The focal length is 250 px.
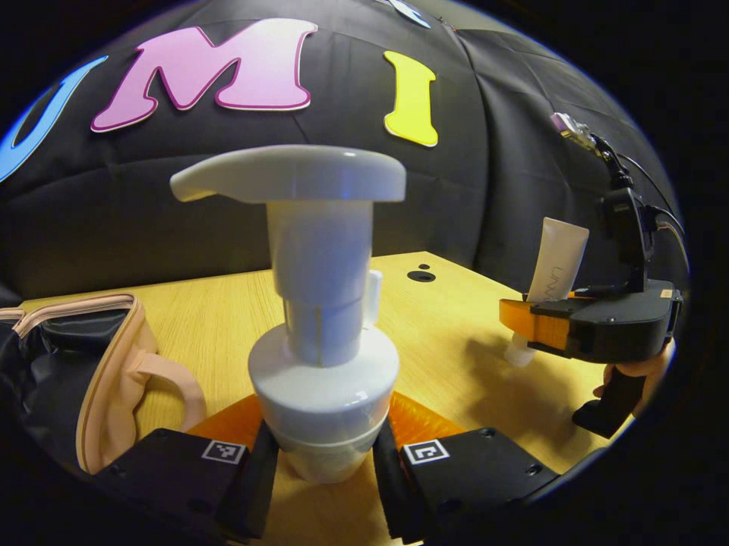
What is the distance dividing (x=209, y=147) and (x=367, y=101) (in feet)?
0.971

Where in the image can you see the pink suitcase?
[99, 371]

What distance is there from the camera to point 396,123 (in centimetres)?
39.9

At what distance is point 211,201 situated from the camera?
31.3 centimetres

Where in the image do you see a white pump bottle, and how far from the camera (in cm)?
(323, 364), 7.1 cm

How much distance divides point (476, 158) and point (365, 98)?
1.236ft

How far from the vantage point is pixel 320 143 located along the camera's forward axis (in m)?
0.352

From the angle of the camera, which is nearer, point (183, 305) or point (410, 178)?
point (183, 305)

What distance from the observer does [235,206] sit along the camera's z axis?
340mm

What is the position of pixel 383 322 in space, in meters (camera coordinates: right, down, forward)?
(0.025, 0.073, 0.311)

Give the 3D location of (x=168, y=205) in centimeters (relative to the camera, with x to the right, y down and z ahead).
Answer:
(-29.9, -12.5, 27.3)

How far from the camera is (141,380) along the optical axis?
11.8 cm

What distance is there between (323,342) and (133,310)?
0.204 metres

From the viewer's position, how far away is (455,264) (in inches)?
21.71

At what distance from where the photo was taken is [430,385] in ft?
0.672

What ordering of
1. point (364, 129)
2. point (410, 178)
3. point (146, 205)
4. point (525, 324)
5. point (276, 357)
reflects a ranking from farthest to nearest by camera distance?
point (410, 178), point (364, 129), point (146, 205), point (525, 324), point (276, 357)

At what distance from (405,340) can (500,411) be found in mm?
148

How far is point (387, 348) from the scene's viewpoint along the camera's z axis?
8.5 cm

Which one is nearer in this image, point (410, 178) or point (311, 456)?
point (311, 456)

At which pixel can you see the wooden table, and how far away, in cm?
(205,334), 24.5 cm
